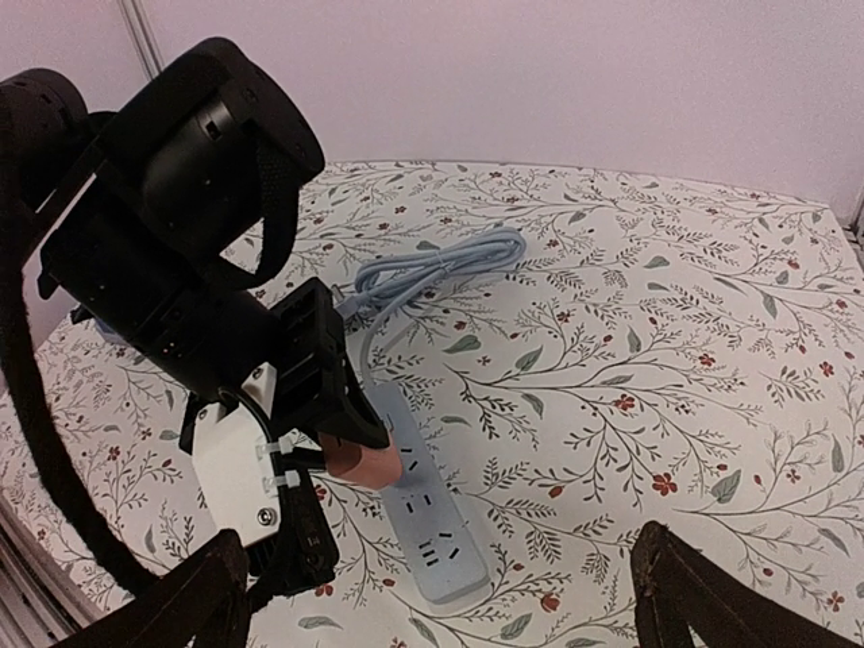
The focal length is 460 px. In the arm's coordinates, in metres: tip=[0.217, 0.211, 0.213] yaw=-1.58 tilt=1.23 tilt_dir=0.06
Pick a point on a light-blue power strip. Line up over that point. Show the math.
Light-blue power strip: pixel (446, 560)
Where the gripper would land: (500, 641)
Error right in the image ≈ -0.027 m
Error up in the image ≈ 0.051 m
Image right, in the arm's axes = (cos(yaw), sin(yaw)) = (cos(-1.58), sin(-1.58)) = (-0.009, -1.000)
Image up, in the arm's axes = (-sin(yaw), cos(yaw)) = (1.000, -0.009)
Move = error right * image right + error up * image up = -0.027 * (-0.009, -1.000) + 0.051 * (1.000, -0.009) = (0.051, 0.027) m
Goal = tip + move = (0.217, 0.211) + (0.051, 0.027) = (0.268, 0.238) m
Length of the move = sqrt(0.051^2 + 0.027^2) = 0.058 m
Already lined up (within 0.02 m)? 0.058 >= 0.02, so no
